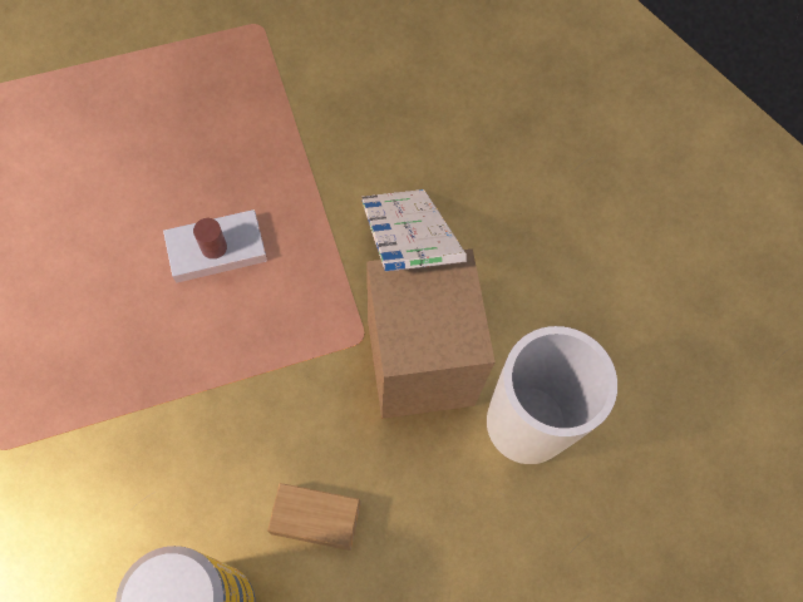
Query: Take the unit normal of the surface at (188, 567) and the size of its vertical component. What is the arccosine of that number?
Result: 0°
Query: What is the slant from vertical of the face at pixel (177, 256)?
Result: 90°
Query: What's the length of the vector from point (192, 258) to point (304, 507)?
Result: 7.9 in
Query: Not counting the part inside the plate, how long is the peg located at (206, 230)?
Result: 1.1 in
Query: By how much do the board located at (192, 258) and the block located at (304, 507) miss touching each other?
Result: 6.6 in
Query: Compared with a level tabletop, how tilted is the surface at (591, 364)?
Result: 89°
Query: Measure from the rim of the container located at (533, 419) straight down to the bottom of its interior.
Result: 4.1 in
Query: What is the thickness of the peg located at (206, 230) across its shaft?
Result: 0.8 in
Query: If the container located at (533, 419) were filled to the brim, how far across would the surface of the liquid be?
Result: 2.2 in
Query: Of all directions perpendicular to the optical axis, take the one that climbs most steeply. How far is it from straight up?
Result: 68°
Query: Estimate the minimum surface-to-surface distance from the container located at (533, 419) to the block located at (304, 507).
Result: 3.9 in
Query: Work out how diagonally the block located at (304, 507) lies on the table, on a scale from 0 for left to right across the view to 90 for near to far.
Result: 11°
